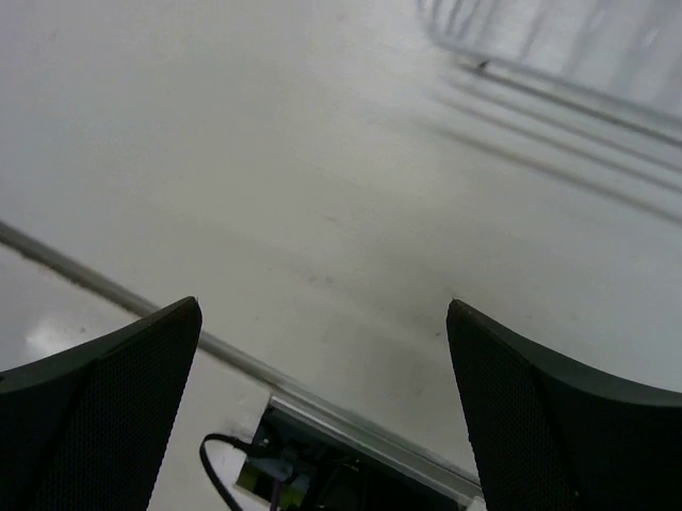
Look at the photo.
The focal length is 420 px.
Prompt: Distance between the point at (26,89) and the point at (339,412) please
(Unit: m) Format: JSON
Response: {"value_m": 0.43}

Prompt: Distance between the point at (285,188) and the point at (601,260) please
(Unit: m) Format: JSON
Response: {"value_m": 0.25}

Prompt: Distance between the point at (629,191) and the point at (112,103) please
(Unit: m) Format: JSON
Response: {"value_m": 0.42}

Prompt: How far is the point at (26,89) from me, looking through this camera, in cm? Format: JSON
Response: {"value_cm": 39}

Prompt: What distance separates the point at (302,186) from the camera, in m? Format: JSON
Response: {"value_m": 0.34}

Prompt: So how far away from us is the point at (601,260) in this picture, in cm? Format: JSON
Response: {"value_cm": 29}

